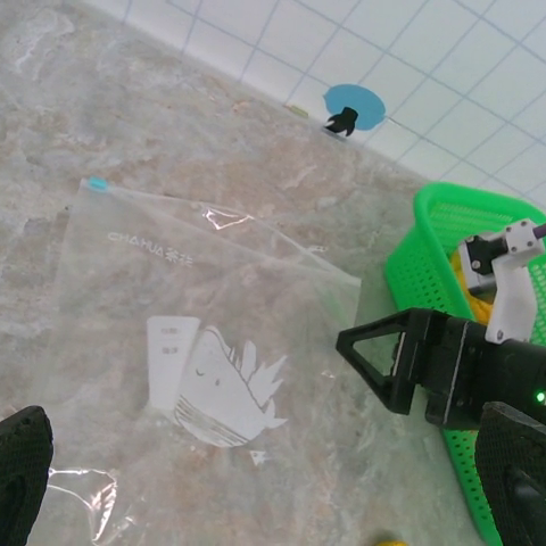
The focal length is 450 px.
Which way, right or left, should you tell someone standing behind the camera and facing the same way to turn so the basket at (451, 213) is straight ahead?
Right.
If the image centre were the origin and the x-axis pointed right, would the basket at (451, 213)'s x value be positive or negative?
Positive.
